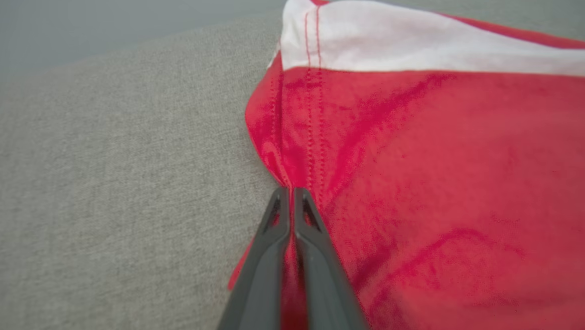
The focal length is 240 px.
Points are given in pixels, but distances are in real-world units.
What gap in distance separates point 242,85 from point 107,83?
8.8 centimetres

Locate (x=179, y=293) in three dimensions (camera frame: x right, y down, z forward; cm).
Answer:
(-4.1, 4.7, 8.7)

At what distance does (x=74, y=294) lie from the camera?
8.8 centimetres

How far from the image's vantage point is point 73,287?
0.294 feet

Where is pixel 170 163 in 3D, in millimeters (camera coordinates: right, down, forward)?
(-57, -1, 116)

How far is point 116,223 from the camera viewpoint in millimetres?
102

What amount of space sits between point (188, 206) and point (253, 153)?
0.122ft

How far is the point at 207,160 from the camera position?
0.116 meters

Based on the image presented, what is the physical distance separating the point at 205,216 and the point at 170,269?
0.076ft

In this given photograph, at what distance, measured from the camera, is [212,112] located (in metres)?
0.132

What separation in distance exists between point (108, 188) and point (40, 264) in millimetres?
39

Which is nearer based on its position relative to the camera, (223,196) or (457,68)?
(223,196)

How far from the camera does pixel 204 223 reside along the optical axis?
3.92 inches

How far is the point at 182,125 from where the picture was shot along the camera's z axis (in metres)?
0.129

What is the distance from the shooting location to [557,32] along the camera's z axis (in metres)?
0.159

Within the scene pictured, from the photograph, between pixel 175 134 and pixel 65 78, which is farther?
pixel 65 78

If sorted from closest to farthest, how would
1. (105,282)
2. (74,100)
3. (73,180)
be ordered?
(105,282) < (73,180) < (74,100)
